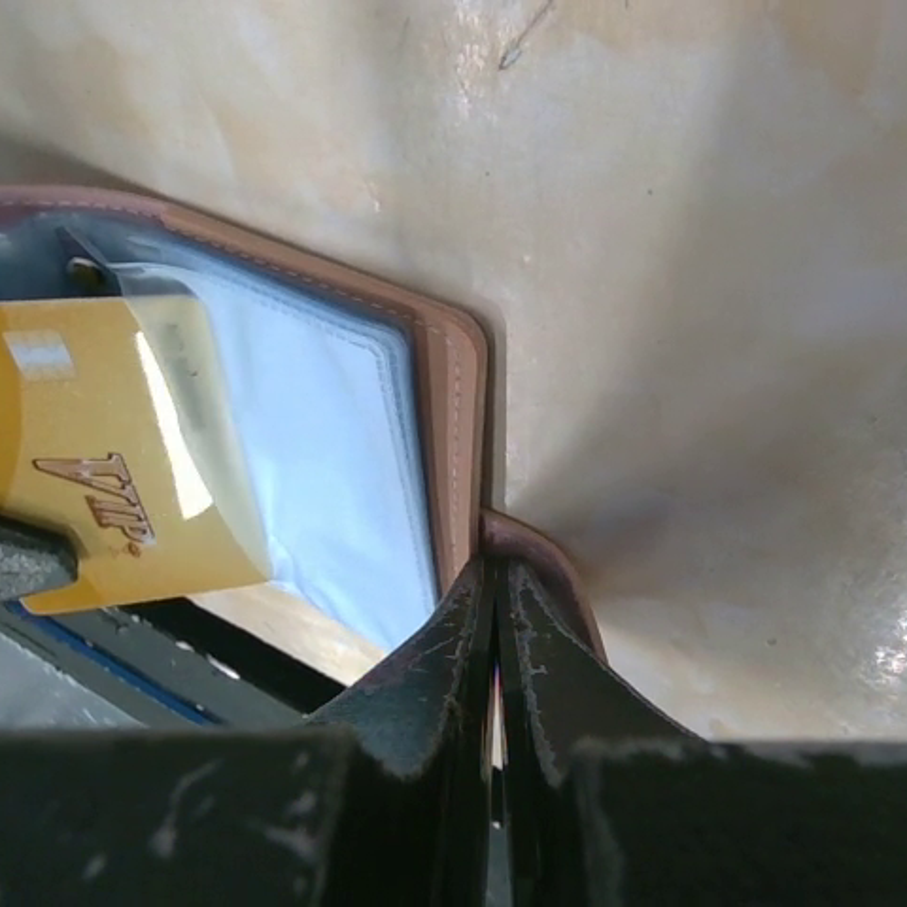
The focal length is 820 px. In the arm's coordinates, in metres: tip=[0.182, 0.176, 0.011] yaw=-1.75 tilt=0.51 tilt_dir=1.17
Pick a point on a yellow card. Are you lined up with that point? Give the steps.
Yellow card: at (21, 386)
Going straight down, the gripper lands at: (504, 564)
Gap right in the image ≈ -0.076 m
Gap up in the image ≈ 0.032 m
Image right, in the arm's axes = (cos(yaw), sin(yaw)) = (cos(-1.75), sin(-1.75)) = (-0.178, -0.984)
Image up, in the arm's axes = (-sin(yaw), cos(yaw)) = (0.984, -0.178)
Move = gap right · image right + gap up · image up = -0.076 · (-0.178, -0.984) + 0.032 · (0.984, -0.178) = (0.045, 0.069) m
Target = tip + move = (0.182, 0.176) + (0.045, 0.069) = (0.227, 0.245) m
Length of the move = √(0.045² + 0.069²) = 0.082 m
Lined up (within 0.02 m)? 0.082 ≥ 0.02, so no
